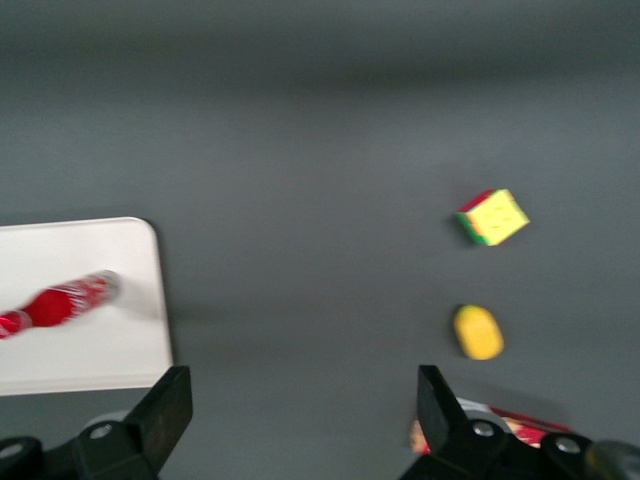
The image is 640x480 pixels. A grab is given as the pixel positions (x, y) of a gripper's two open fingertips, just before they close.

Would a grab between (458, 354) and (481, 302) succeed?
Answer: Yes

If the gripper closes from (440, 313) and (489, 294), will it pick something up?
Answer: No

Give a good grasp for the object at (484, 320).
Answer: [[452, 337], [496, 322]]

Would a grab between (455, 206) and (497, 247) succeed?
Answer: Yes

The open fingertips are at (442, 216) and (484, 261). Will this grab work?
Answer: No

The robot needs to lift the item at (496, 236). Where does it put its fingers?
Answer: [[463, 235], [515, 202]]

